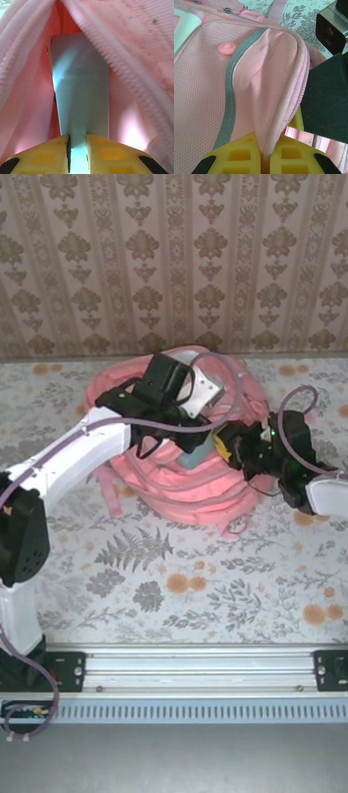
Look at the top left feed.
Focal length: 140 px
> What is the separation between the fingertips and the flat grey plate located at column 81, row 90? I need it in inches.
1.3 inches
